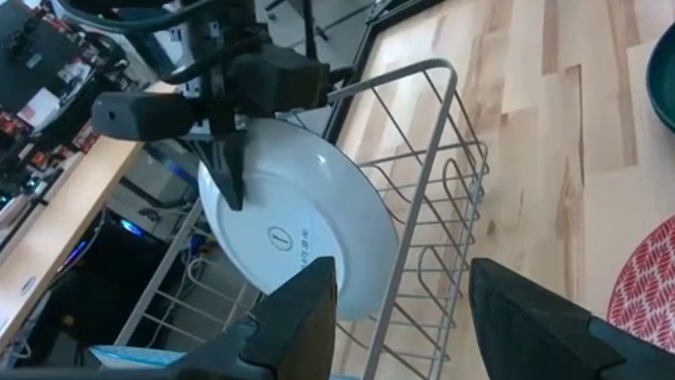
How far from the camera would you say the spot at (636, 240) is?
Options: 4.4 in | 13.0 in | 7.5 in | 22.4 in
13.0 in

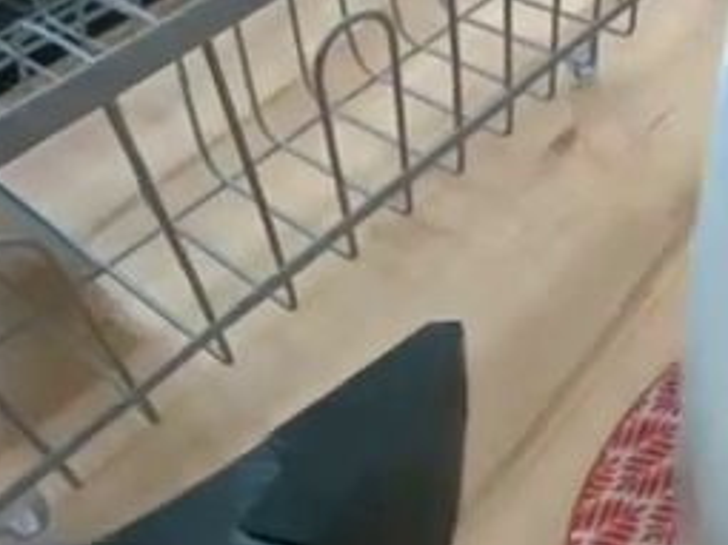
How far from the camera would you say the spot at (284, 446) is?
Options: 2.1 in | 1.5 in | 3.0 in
3.0 in

